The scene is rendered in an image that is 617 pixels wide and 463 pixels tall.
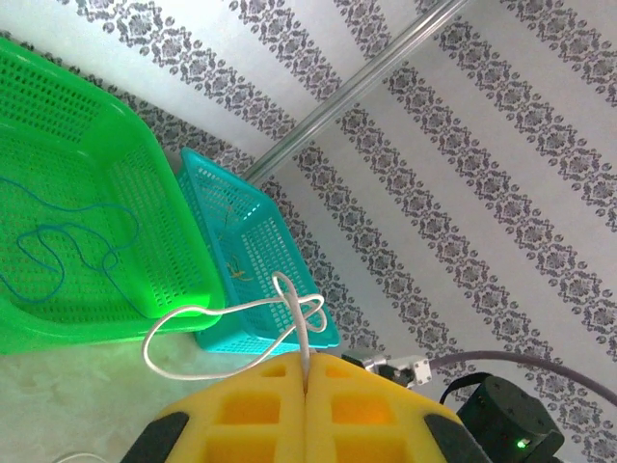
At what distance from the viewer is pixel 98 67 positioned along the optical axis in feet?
1.71

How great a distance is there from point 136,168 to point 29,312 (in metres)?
0.26

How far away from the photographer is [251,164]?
3.063 feet

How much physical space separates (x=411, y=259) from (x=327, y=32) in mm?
474

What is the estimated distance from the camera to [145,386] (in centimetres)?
41.1

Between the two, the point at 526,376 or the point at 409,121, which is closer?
the point at 526,376

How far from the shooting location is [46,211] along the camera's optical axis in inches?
17.44

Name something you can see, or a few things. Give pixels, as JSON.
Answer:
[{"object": "white cable", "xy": [189, 311]}]

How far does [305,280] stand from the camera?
2.323 ft

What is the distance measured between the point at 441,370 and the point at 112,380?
2.009 feet

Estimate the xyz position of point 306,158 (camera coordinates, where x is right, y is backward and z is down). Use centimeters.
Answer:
(1.0, -91.4, -18.3)

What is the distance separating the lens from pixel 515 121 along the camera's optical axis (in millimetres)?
732

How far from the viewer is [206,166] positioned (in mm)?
659

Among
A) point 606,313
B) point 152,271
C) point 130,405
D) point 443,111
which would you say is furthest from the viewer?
point 443,111

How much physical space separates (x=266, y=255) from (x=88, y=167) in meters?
0.35

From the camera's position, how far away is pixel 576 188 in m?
0.68

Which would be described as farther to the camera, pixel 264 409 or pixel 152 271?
pixel 152 271

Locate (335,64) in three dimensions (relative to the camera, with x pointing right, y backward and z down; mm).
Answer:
(70, -782, -353)
